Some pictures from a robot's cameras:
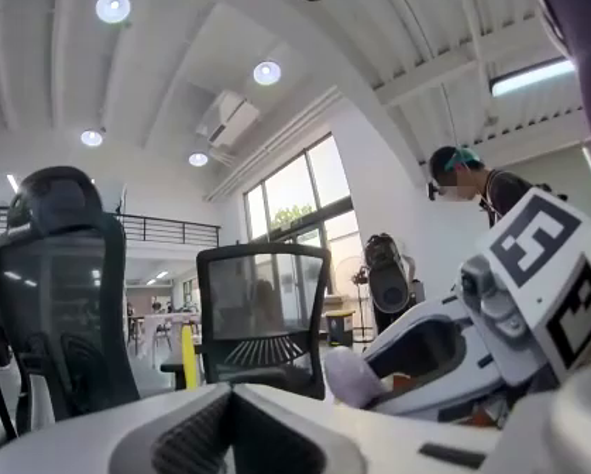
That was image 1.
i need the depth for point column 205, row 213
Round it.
6.2 m
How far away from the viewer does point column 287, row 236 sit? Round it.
5.3 m
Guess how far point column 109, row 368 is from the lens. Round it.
0.3 m
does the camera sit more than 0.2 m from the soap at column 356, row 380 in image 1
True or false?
False
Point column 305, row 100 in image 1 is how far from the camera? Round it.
4.6 m
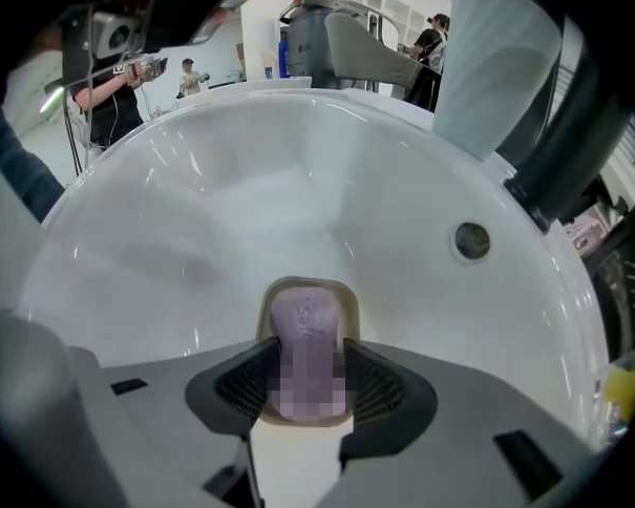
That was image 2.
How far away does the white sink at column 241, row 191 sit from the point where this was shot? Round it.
0.2 m
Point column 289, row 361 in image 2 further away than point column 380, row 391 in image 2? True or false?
True
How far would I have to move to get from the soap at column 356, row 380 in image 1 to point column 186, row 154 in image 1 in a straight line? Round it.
6.9 m
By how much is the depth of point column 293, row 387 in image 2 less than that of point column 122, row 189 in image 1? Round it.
4.3 m
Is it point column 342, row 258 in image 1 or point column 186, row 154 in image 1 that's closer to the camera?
Point column 342, row 258 in image 1
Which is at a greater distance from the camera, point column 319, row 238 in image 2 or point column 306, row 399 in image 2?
Point column 319, row 238 in image 2
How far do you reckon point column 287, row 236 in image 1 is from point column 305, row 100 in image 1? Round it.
3.1 m
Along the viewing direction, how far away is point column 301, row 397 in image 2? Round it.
0.1 m
